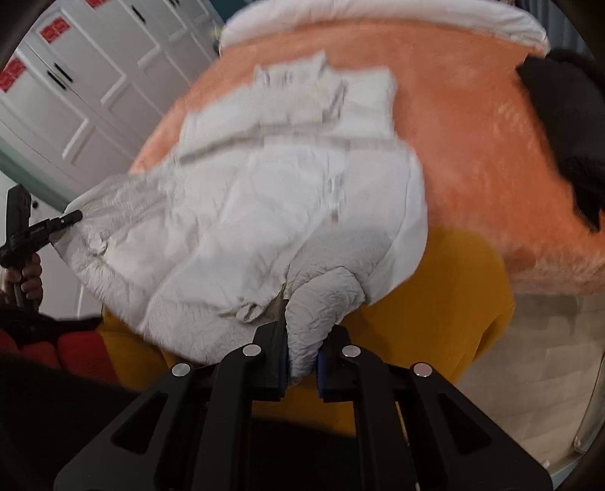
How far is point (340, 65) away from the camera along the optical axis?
1.497 ft

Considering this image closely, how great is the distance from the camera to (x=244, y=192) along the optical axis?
28.5 cm

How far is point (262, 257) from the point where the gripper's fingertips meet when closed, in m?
0.098

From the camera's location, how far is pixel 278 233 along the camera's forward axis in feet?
0.733

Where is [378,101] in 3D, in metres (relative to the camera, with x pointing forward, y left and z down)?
(0.294, -0.116, -0.222)

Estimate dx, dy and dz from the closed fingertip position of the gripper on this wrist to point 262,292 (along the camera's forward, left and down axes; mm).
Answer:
(64, 35, 3)

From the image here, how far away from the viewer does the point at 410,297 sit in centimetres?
22.2

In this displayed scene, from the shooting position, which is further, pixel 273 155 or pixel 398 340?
pixel 273 155

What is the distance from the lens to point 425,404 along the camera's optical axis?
5.1 cm

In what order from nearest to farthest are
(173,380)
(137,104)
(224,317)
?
(173,380)
(224,317)
(137,104)

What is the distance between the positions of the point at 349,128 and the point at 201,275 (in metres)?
0.261

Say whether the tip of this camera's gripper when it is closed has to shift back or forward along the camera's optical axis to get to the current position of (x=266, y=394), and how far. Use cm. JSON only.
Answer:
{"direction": "back", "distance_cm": 6.2}

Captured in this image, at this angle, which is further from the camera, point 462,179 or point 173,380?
point 462,179

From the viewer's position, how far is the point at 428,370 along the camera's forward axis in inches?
2.62

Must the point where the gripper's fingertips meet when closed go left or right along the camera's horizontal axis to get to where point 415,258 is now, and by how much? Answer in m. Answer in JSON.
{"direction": "right", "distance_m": 0.082}

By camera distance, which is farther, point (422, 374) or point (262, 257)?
point (262, 257)

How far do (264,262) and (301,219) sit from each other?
5.5 cm

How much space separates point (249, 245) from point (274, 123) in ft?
0.728

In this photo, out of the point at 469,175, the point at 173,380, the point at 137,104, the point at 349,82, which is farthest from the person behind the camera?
the point at 137,104

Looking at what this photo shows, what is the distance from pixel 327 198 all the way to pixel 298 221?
0.038 m

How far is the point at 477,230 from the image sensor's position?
0.757 ft

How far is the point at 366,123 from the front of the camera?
275 millimetres

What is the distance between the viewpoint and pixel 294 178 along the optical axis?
264mm

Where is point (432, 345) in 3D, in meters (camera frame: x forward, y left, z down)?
(0.194, -0.131, 0.100)

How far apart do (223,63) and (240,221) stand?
1021 millimetres

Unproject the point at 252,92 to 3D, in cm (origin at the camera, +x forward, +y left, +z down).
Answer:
(41.7, 10.9, -33.4)

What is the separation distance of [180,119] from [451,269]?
83.8 cm
